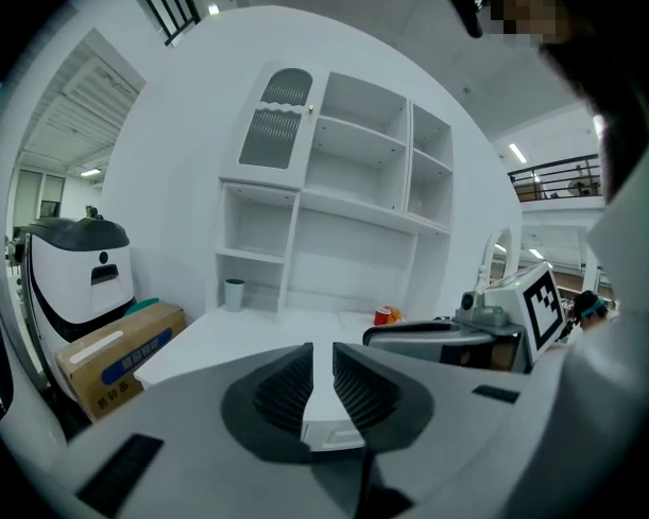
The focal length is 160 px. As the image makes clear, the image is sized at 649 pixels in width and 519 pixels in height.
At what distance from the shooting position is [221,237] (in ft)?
1.737

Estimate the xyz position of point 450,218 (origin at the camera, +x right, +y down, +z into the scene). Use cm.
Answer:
(58.7, -19.6, 62.8)

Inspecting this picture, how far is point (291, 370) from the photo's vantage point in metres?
0.077

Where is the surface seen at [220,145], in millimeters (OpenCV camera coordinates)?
(-538, -601, 648)

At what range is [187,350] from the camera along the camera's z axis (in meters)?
0.308

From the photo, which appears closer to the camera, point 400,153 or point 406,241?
point 400,153

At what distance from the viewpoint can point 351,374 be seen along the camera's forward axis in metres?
0.084

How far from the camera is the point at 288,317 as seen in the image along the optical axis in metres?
0.651

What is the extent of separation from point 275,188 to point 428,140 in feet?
3.214

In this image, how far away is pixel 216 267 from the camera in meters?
0.521

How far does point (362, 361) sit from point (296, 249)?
0.729m

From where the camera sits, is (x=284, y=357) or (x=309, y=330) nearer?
(x=284, y=357)

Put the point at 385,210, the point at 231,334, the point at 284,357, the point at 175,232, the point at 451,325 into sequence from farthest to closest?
the point at 175,232 > the point at 385,210 > the point at 231,334 > the point at 451,325 > the point at 284,357

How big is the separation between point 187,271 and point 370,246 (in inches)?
38.47

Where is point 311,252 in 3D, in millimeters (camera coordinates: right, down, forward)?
(-63, -37, 793)

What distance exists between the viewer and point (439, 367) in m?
0.060

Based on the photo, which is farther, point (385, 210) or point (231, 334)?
point (385, 210)

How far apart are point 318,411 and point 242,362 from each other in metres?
0.311

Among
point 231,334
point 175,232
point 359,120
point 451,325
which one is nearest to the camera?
point 451,325

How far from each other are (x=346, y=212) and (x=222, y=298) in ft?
2.167

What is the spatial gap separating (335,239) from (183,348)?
29.16 inches

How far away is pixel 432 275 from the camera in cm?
72.4

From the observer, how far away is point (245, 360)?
0.247 ft
